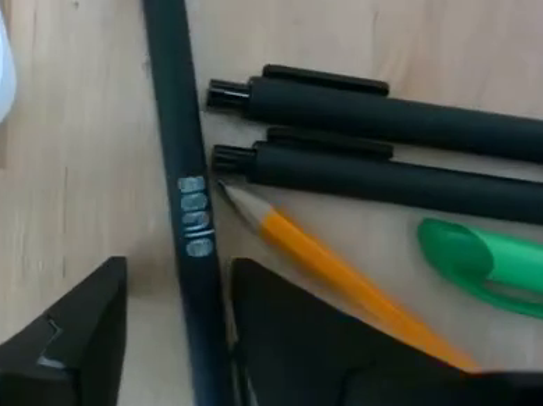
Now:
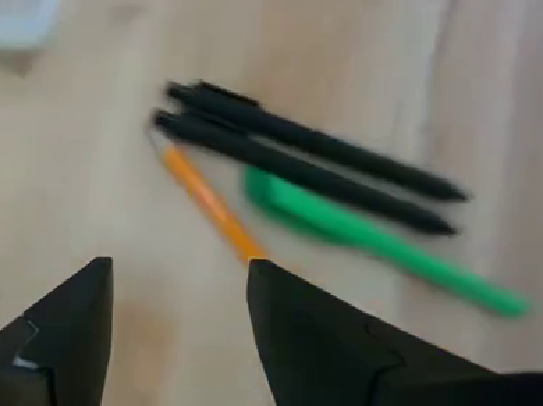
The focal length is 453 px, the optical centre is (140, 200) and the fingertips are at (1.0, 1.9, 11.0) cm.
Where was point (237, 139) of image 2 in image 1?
[383, 170]
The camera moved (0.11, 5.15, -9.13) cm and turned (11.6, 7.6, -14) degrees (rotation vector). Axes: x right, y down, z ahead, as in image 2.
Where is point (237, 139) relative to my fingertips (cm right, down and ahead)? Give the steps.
Match in image 1: (383, 170)
Lens distortion: small
Without the rotation = (383, 170) rotated by (-11.6, -7.6, 14) degrees = (304, 311)
Parallax in y = 311 - 139 = 172 px
Pixels from centre = 311 - 200 = 111 px
Depth = (focal length · move down - pixels from centre · move ahead) / parallax = (453 · 5.15 - 111 · (-9.13)) / 172 = (2332.95 - (-1013.43)) / 172 = 3346.38 / 172 = 19.5 cm
Right of the camera = (x - centre x) · depth / focal length = (237 - 140) · 19.5 / 453 = 4.2 cm
Down from the camera = (y - centre y) · depth / focal length = (139 - 200) · 19.5 / 453 = -2.6 cm
From the fingertips = (right, down, depth) - fingertips = (4.2, -2.6, 19.5) - (1.0, 1.9, 11.0) = (3.2, -4.5, 8.5) cm
Is that point where the fingertips would close? no
